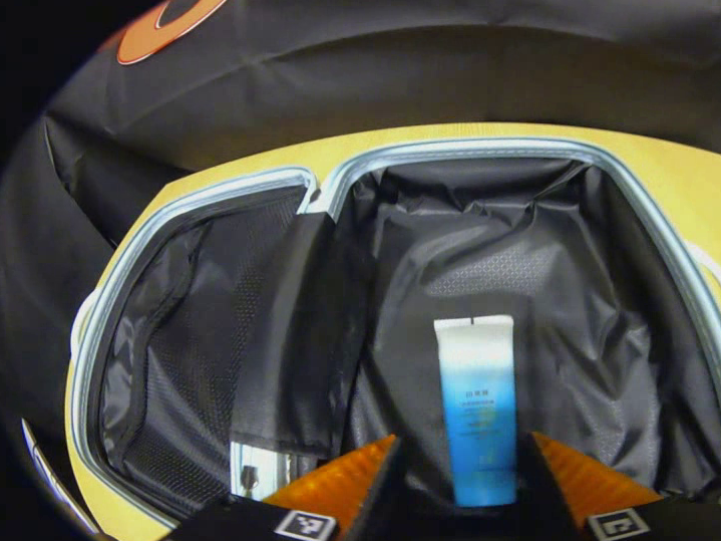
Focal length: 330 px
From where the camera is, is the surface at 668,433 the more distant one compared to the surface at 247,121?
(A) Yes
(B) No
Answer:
B
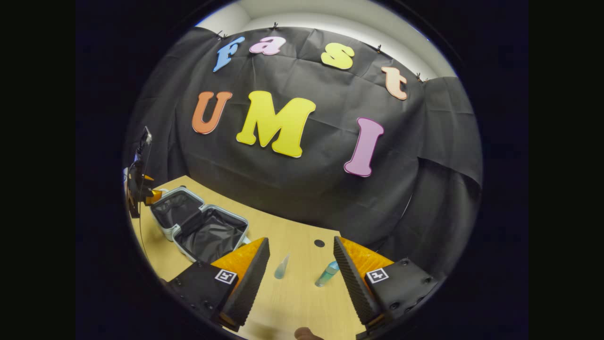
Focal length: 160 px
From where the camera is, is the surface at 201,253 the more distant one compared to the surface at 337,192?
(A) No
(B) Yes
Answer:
A
